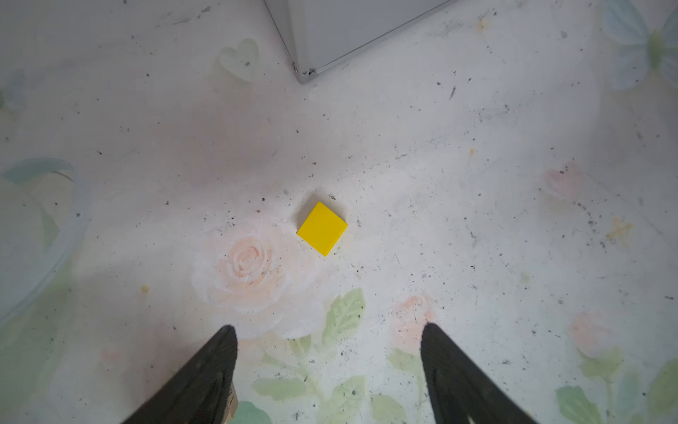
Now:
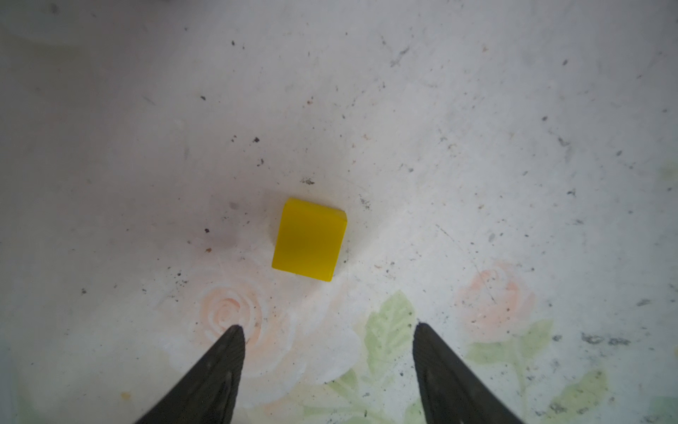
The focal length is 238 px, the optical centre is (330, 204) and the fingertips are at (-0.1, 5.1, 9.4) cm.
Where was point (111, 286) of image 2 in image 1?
[186, 207]
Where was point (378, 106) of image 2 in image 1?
[383, 174]
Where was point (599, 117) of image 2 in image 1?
[492, 230]
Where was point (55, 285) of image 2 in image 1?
[152, 191]
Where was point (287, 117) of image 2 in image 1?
[335, 159]
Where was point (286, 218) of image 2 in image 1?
[313, 211]
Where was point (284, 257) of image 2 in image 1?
[305, 230]
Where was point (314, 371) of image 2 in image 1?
[284, 326]
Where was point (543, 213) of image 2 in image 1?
[455, 273]
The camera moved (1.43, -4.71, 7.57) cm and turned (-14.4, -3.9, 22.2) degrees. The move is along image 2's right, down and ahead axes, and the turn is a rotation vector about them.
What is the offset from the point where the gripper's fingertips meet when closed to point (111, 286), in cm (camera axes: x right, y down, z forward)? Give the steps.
In image 1: (186, 207)
Lens distortion: small
Without the rotation = (186, 207) rotated by (14.4, 3.9, -22.2) degrees = (207, 199)
Shift in x = 207 - 111 = 96 px
Pixels from centre = 207 - 330 = -123 px
Depth = (focal length * move right - pixels from centre * move ahead) / shift = (238 * 1.43 - (-123) * 7.57) / 96 = (340.34 - (-931.11)) / 96 = 1271.45 / 96 = 13.2 cm
Right of the camera ≈ -12.1 cm
Down from the camera ≈ 4.3 cm
From the fingertips = (right, down, depth) - fingertips = (-12.1, 4.3, 13.2) - (-0.1, 5.1, 9.4) = (-12.0, -0.8, 3.8) cm
Between the fingers? no
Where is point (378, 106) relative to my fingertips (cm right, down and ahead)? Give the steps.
In image 1: (383, 174)
Lens distortion: small, but non-square pixels can throw off triangulation
Depth ≈ 11.1 cm
Right of the camera ≈ 2.2 cm
Down from the camera ≈ -4.3 cm
From the fingertips = (right, down, depth) - fingertips = (2.2, -4.3, 11.1) - (-0.1, 5.1, 9.4) = (2.3, -9.4, 1.7) cm
Between the fingers? no
